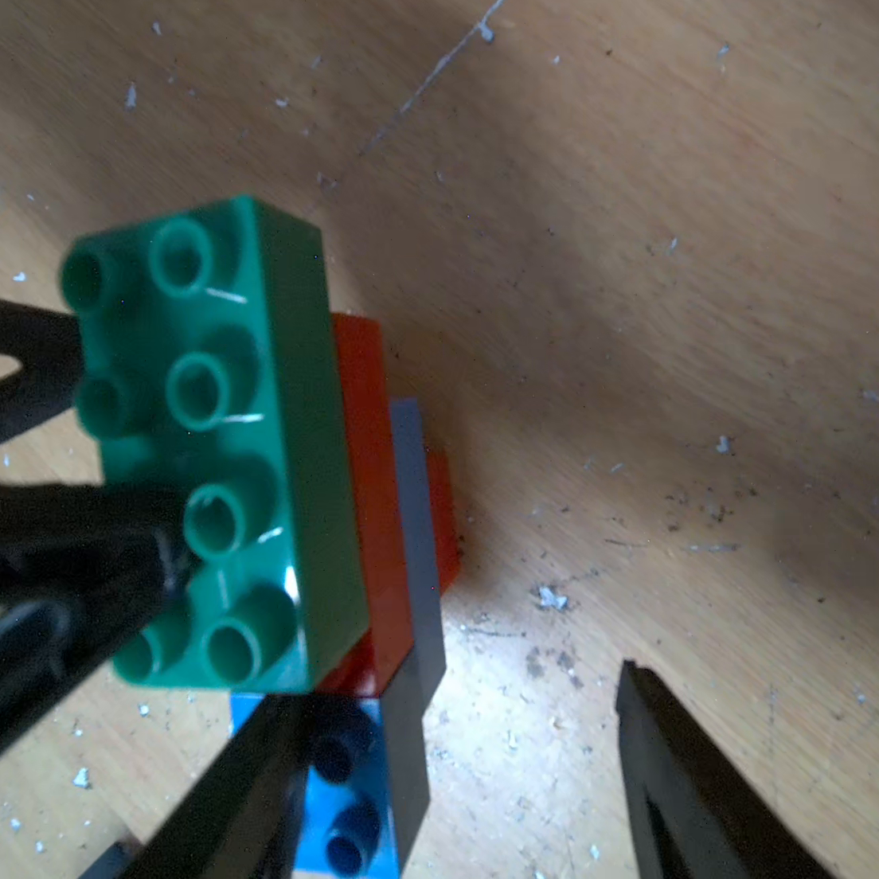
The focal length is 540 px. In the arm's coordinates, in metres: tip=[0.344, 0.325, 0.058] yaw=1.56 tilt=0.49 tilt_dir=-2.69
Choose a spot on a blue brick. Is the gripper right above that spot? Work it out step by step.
Blue brick: at (353, 757)
Where the gripper would land: (494, 595)
Gap right in the picture ≈ -0.013 m
Gap up in the picture ≈ -0.002 m
Picture right, in the arm's axes = (cos(yaw), sin(yaw)) = (cos(1.56), sin(1.56)) = (0.011, 1.000)
Picture up, in the arm's axes = (-sin(yaw), cos(yaw)) = (-1.000, 0.011)
Move = gap right × picture right + gap up × picture up = -0.013 × (0.011, 1.000) + (-0.002) × (-1.000, 0.011) = (0.002, -0.013) m
Target = tip + move = (0.344, 0.325) + (0.002, -0.013) = (0.346, 0.312) m
Length of the move = √(0.002² + (-0.013)²) = 0.013 m
Lined up (within 0.02 m)? 0.013 < 0.02, so yes
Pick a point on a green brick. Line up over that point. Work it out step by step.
Green brick: at (217, 435)
Where the gripper would land: (494, 595)
Gap right in the picture ≈ -0.026 m
Gap up in the picture ≈ 0.047 m
Picture right, in the arm's axes = (cos(yaw), sin(yaw)) = (cos(1.56), sin(1.56)) = (0.011, 1.000)
Picture up, in the arm's axes = (-sin(yaw), cos(yaw)) = (-1.000, 0.011)
Move = gap right × picture right + gap up × picture up = -0.026 × (0.011, 1.000) + 0.047 × (-1.000, 0.011) = (-0.047, -0.025) m
Target = tip + move = (0.344, 0.325) + (-0.047, -0.025) = (0.297, 0.300) m
Length of the move = √((-0.047)² + (-0.025)²) = 0.053 m
Lined up to begin with (within 0.02 m)? 0.053 ≥ 0.02, so no
